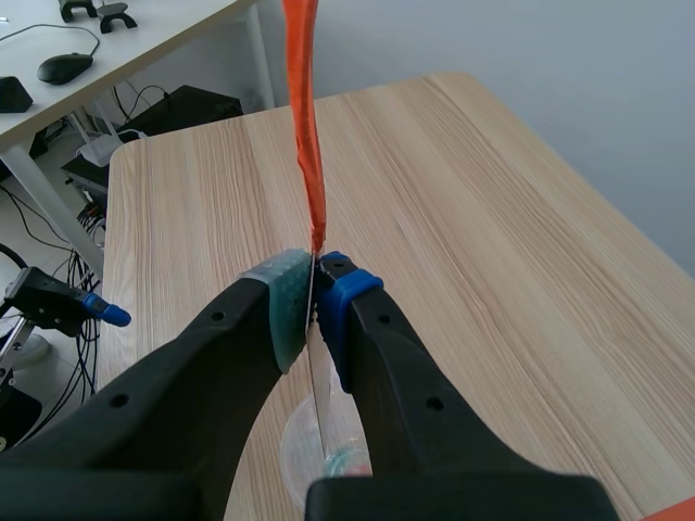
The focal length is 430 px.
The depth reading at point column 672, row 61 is 0.683 metres.
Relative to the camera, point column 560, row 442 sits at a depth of 0.345 metres.
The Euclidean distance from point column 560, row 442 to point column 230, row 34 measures 1.233 metres.
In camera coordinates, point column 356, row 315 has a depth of 0.093 metres.
